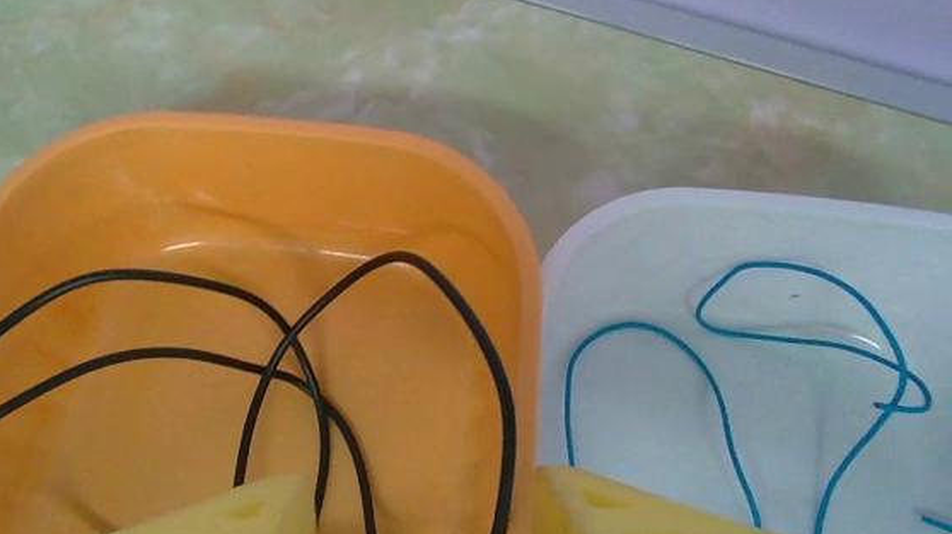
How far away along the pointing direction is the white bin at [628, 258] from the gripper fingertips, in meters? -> Around 0.117m
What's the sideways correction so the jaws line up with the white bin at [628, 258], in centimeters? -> 6.6cm to the right
